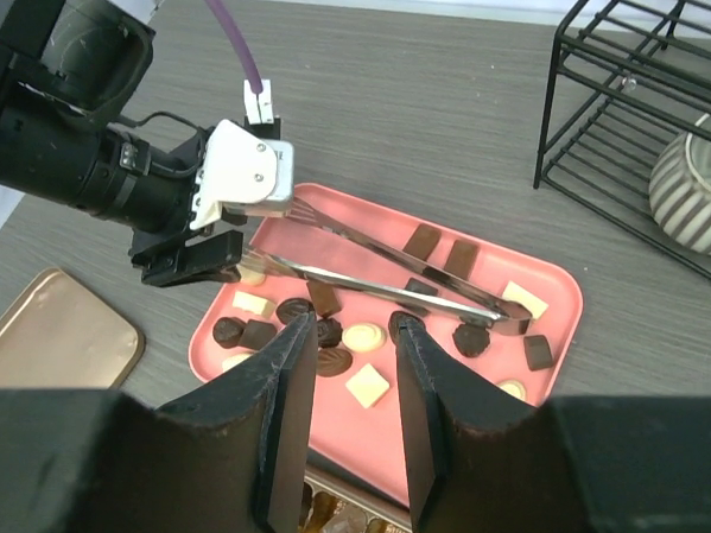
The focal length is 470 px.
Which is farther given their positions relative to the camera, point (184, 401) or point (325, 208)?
point (325, 208)

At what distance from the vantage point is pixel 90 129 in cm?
26.0

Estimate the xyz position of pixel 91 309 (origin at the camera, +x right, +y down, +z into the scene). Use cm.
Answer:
(-28.7, 4.7, 50.7)

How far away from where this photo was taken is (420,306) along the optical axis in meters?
0.39

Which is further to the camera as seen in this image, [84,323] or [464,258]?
[84,323]

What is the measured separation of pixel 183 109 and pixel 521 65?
1.348 ft

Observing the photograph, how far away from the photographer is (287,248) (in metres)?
0.47

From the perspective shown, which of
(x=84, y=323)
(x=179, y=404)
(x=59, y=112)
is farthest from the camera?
(x=84, y=323)

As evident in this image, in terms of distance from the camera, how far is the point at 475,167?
44.9 cm

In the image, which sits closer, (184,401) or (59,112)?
(184,401)

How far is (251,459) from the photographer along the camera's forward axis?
63 millimetres

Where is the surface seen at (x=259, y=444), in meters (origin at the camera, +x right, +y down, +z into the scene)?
(-0.014, 0.026, 0.068)

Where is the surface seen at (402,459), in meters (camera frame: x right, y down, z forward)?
(0.037, 0.150, 0.356)

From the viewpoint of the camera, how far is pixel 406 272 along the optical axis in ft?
1.38

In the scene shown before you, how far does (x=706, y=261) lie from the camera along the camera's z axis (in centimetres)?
35.7

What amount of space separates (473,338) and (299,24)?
473 mm

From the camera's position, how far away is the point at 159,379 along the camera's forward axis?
450 millimetres

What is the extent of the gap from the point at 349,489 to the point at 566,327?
8.18 inches

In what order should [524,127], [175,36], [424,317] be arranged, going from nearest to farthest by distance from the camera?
[424,317] < [524,127] < [175,36]

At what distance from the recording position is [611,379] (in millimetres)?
344

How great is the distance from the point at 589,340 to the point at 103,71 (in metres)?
0.37

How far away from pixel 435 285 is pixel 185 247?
0.678 ft

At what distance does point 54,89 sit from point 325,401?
0.29 meters
